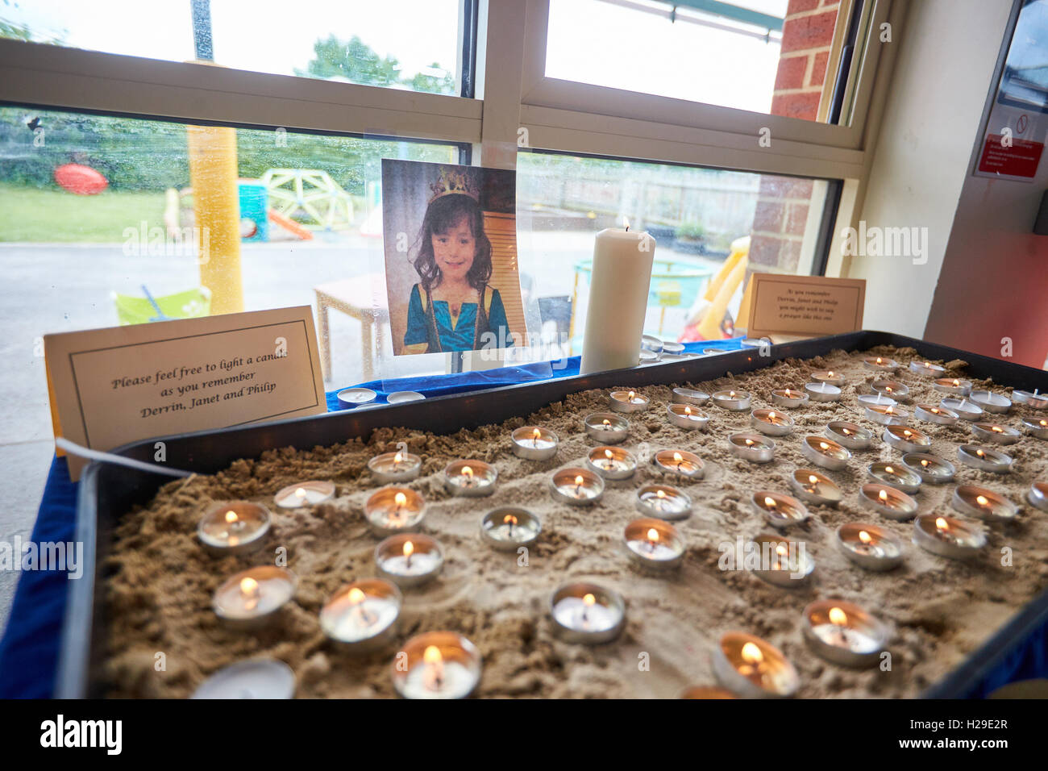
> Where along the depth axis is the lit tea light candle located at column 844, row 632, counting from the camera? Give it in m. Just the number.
0.337
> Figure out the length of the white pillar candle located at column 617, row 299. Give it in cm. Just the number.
12.9
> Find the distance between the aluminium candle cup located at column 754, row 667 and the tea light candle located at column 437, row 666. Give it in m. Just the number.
0.142
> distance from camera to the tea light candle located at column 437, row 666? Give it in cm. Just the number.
30.1
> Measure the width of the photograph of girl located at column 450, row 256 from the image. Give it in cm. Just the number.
11.2
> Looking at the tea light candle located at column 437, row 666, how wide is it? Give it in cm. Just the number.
3.9
